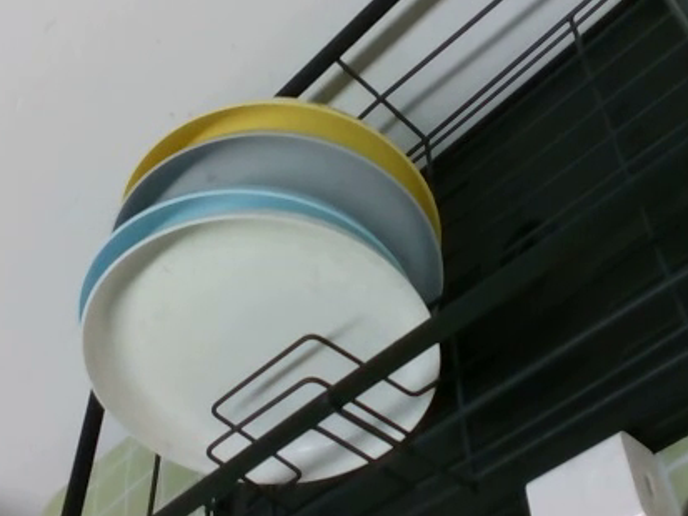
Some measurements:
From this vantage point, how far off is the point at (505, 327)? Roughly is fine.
564 mm.
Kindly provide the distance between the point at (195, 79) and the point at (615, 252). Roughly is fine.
They're about 301 mm apart.
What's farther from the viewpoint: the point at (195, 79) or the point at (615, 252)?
Looks like the point at (195, 79).
